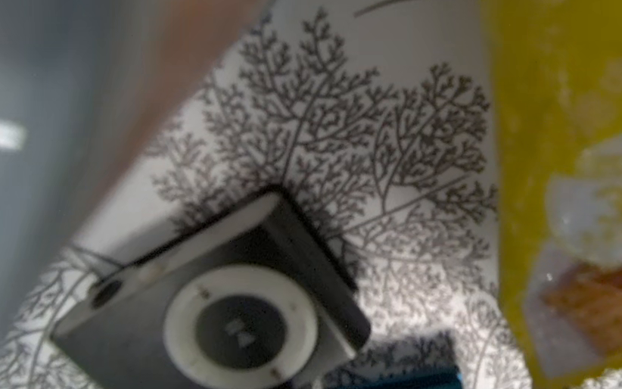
If I'm looking through this camera, how far away is the point at (228, 287)? Around 82 mm.
From this vantage point, how far off is the point at (177, 336)? The camera is 86 mm from the point at (177, 336).
What is the distance between the point at (119, 299) and the point at (190, 132), measured point to point? Just about 25 mm.
How far off is the point at (471, 81) from whoever took this picture? Estimated at 74 mm.
How much distance separates the camera from the point at (438, 11)? Maybe 69 mm.
Under 200 mm from the camera, the point at (190, 132)? (Y/N) Y.
Is it more than 170 mm from the camera to the point at (470, 132)? (Y/N) N.
